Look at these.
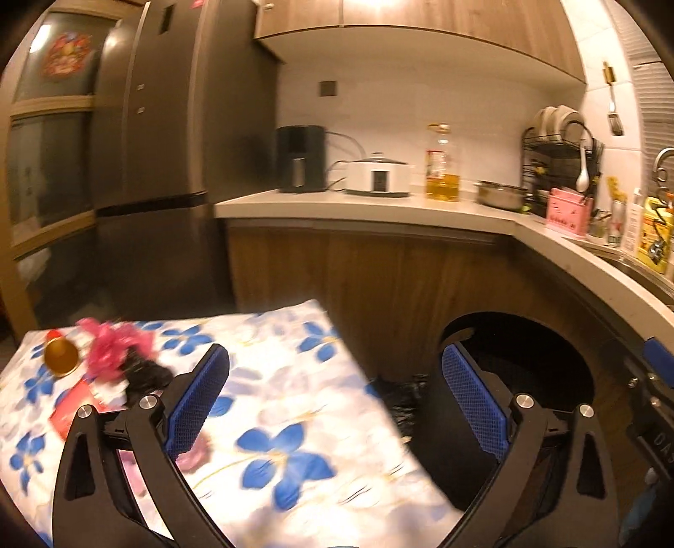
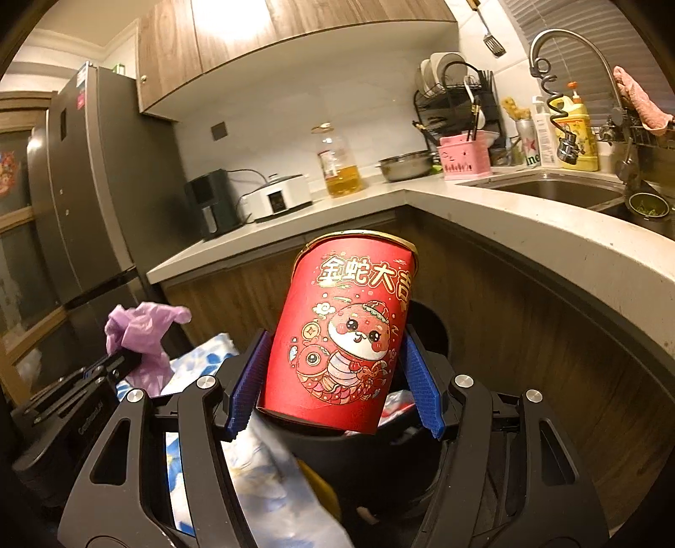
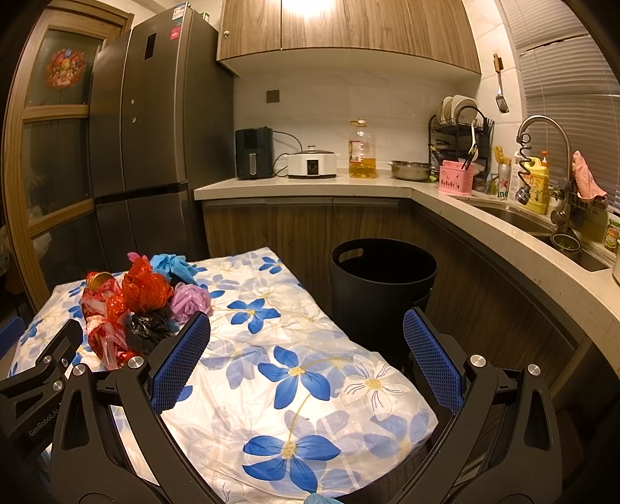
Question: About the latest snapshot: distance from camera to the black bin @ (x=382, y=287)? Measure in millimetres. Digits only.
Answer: 369

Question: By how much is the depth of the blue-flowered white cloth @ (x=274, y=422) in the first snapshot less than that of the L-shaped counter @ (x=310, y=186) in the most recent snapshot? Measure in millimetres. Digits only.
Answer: 703

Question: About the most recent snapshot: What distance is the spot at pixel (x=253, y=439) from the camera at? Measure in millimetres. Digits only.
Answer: 203

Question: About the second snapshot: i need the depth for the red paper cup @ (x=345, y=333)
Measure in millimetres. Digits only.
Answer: 93

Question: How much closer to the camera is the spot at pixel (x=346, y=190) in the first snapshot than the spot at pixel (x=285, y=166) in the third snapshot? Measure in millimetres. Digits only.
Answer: 356

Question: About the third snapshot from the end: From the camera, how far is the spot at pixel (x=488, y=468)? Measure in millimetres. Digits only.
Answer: 173

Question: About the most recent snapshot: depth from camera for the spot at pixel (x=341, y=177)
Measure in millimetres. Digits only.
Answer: 1239

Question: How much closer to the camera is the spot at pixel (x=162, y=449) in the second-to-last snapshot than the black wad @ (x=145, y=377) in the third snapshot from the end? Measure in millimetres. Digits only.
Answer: 152

